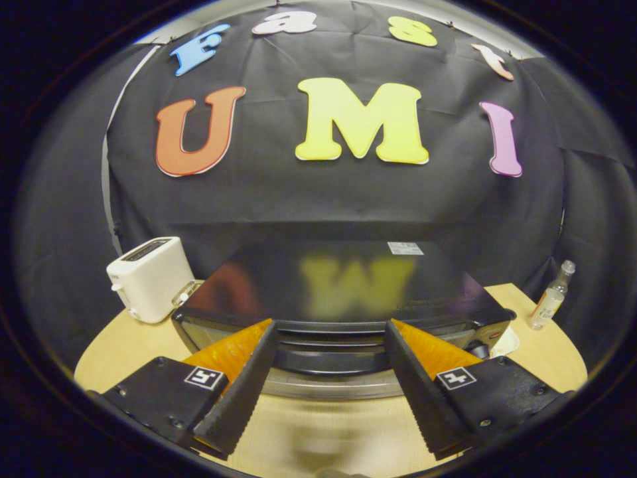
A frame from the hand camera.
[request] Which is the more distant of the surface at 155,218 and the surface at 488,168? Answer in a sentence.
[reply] Seen from the camera, of the surface at 155,218 and the surface at 488,168 the further one is the surface at 155,218.
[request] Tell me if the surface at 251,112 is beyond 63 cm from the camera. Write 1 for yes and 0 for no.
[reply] 0
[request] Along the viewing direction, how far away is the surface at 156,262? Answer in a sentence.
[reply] In this image, the depth of the surface at 156,262 is roughly 35.5 cm.
